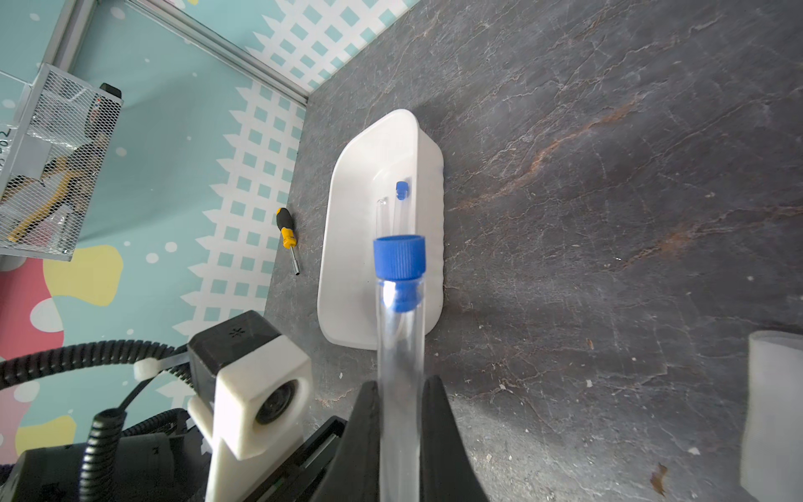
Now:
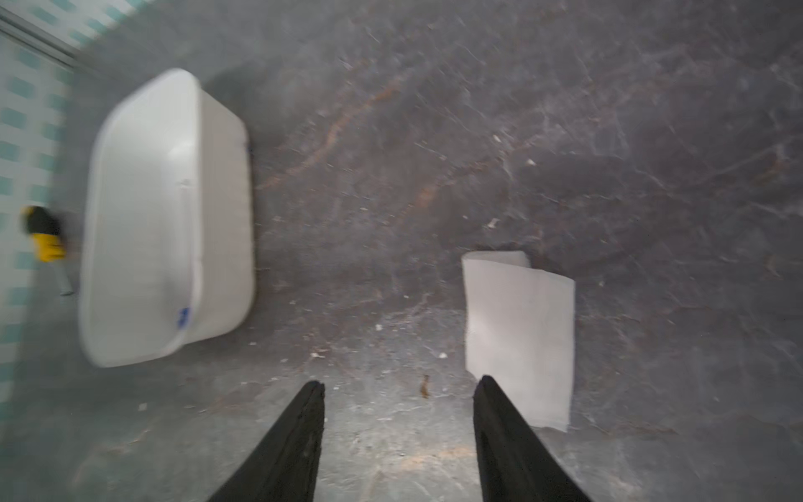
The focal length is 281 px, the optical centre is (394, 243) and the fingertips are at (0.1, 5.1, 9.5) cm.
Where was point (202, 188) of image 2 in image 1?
[415, 217]
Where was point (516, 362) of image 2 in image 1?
out of view
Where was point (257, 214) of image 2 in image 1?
[448, 235]
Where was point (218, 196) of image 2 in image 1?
[424, 220]
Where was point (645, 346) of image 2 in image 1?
out of view
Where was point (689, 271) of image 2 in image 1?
out of view
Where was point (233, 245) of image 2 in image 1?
[432, 265]
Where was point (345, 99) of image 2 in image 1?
[557, 123]
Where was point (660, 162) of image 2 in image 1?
out of view
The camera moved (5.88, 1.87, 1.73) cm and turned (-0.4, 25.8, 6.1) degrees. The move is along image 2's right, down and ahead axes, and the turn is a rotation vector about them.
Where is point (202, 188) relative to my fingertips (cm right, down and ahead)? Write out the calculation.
Match in image 1: (415, 217)
Lens distortion: small
With the camera's turn undone = (415, 217) rotated by (0.4, -25.8, -6.1) degrees = (280, 218)
Parallax in x = 280 − 202 = 78 px
Pixels from centre = 280 − 394 = -114 px
Depth = (focal length × move right − pixels from centre × move ahead) ÷ parallax = (281 × 5.88 − (-114) × 1.73) ÷ 78 = (1652.28 − (-197.22)) ÷ 78 = 1849.5 ÷ 78 = 23.7 cm
Right of the camera ≈ -16.3 cm
Down from the camera ≈ -4.3 cm
From the fingertips = (right, down, depth) − fingertips = (-16.3, -4.3, 23.7) − (0.1, 5.1, 9.5) = (-16.4, -9.4, 14.2) cm
Between the fingers? no
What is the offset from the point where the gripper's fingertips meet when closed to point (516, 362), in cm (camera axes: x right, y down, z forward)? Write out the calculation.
Match in image 1: out of view, so can't triangulate
Estimated depth ≈ 18.3 cm
Right of the camera ≈ 7.9 cm
Down from the camera ≈ 7.2 cm
From the fingertips = (right, down, depth) − fingertips = (7.9, 7.2, 18.3) − (0.1, 5.1, 9.5) = (7.8, 2.1, 8.8) cm
Between the fingers? no
